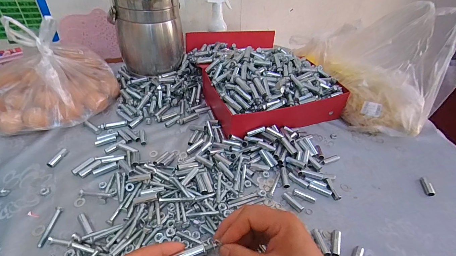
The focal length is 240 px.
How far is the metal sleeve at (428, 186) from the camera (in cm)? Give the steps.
Endpoints: (422, 176), (432, 196)
Real size ≈ 4.1 cm
Size in the image = √((432 − 422)² + (196 − 176)²) = 22 px
Distance = focal length × real size ÷ size in the image = 240 × 4.1 ÷ 22 = 44.7 cm
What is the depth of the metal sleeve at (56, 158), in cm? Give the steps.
Endpoints: (48, 166), (66, 149)
Real size ≈ 4.6 cm
Size in the image = √((66 − 48)² + (166 − 149)²) = 25 px
Distance = focal length × real size ÷ size in the image = 240 × 4.6 ÷ 25 = 44.2 cm
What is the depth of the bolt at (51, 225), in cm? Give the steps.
Endpoints: (60, 207), (38, 248)
Real size ≈ 6.7 cm
Size in the image = √((60 − 38)² + (248 − 207)²) = 47 px
Distance = focal length × real size ÷ size in the image = 240 × 6.7 ÷ 47 = 34.2 cm
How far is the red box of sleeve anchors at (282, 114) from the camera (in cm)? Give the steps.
Endpoints: (203, 94), (347, 90)
Real size ≈ 38.2 cm
Size in the image = √((347 − 203)² + (94 − 90)²) = 144 px
Distance = focal length × real size ÷ size in the image = 240 × 38.2 ÷ 144 = 63.7 cm
